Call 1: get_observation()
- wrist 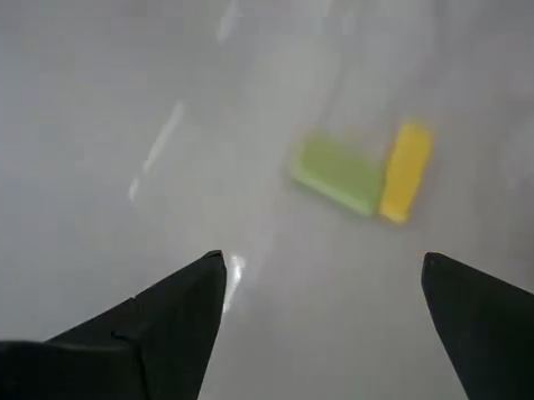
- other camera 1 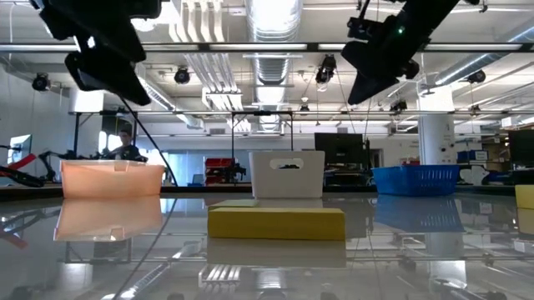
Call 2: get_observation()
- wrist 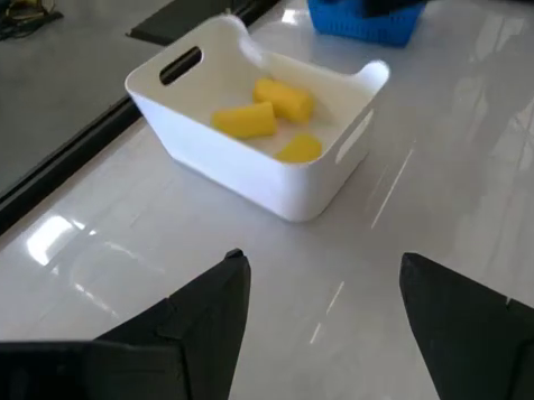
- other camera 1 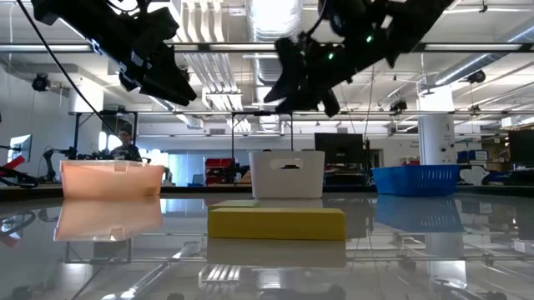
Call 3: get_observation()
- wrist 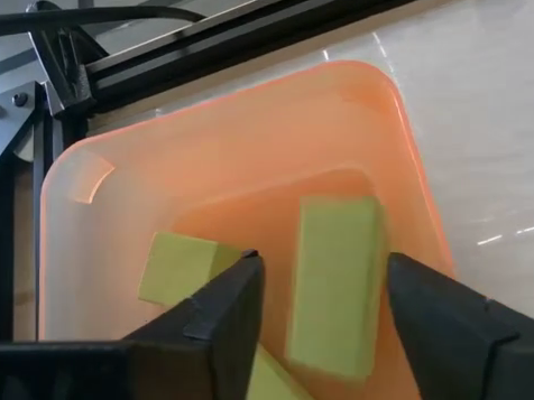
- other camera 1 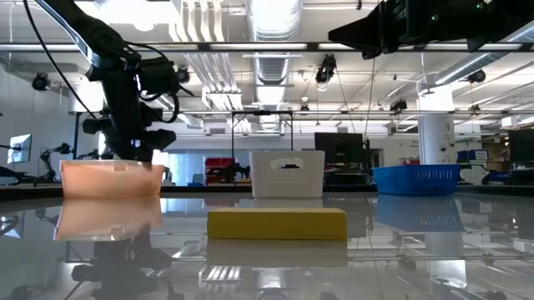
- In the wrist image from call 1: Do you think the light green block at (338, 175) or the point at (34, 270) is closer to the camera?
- the point at (34, 270)
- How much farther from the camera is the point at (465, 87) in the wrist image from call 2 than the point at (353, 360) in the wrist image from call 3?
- 29.1 cm
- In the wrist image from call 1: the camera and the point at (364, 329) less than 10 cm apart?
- no
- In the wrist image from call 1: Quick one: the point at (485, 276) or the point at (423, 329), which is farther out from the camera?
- the point at (423, 329)
